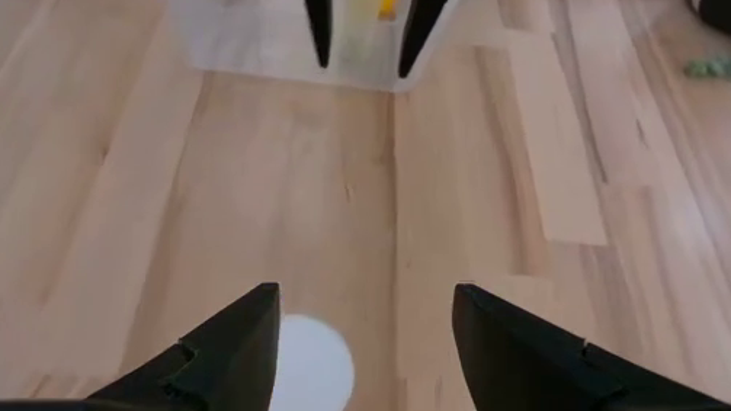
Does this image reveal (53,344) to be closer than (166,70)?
Yes

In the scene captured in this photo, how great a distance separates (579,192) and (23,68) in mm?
388

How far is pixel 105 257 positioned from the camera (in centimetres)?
24.8

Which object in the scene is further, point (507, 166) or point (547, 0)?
point (547, 0)

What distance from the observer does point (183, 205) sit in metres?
0.27

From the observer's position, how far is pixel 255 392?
80 millimetres

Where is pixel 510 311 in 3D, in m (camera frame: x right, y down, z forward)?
(0.027, 0.020, 0.091)

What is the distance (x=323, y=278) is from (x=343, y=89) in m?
0.15

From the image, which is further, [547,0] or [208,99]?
[547,0]

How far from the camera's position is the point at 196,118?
0.31 m

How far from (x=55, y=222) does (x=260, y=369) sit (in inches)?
9.19

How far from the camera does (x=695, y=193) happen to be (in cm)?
33.9

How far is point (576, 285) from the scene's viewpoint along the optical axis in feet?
0.94

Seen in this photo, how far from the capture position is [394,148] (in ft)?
1.05

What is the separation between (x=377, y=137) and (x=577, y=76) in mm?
181

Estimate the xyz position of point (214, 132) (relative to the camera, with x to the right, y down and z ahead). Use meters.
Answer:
(-0.100, -0.048, 0.305)

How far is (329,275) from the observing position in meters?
0.26

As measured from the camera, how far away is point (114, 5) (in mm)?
358

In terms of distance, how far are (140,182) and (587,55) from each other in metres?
0.36

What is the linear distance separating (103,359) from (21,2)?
0.978 ft

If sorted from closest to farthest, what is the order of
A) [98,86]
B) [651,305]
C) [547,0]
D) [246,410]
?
[246,410] → [651,305] → [98,86] → [547,0]

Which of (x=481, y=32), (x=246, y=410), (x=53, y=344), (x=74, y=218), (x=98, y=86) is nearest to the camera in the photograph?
(x=246, y=410)

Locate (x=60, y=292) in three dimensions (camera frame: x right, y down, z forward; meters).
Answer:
(-0.161, 0.046, 0.234)
